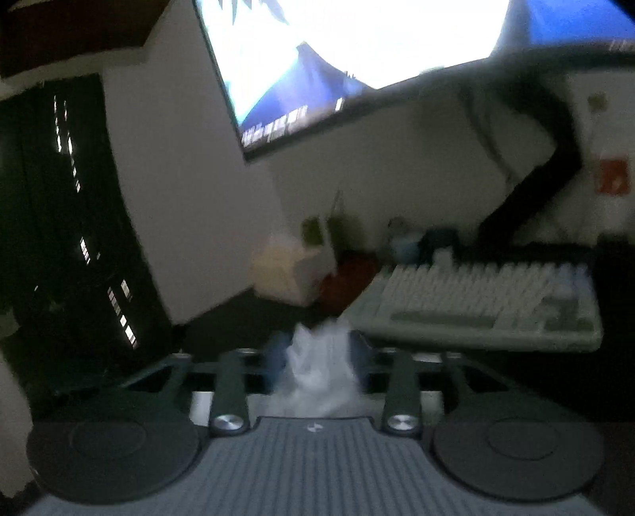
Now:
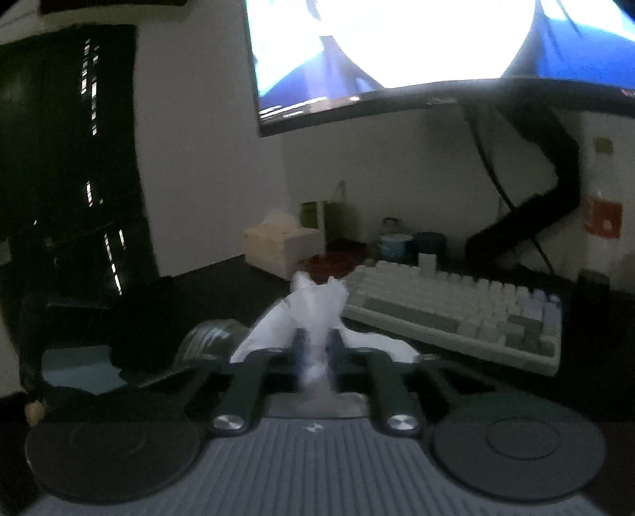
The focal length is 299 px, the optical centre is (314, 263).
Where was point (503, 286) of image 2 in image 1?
[529, 267]
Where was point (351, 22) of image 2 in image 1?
[320, 26]
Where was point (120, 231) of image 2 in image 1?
[123, 282]
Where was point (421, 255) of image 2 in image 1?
[436, 251]
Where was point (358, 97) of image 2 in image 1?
[344, 104]
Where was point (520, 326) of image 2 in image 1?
[556, 307]
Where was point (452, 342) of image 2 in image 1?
[492, 339]
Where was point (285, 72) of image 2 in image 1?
[261, 90]
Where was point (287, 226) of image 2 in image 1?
[293, 249]
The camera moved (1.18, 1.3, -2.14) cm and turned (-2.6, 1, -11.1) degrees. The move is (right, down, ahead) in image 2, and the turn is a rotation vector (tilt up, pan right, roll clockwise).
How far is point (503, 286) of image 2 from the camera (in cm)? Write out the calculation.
In image 1: (529, 267)
Lens distortion: too large to triangulate
Estimated depth ≈ 32.7 cm
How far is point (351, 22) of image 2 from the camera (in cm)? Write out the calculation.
In image 1: (320, 26)
Lens distortion: too large to triangulate
Estimated depth ≈ 27.6 cm
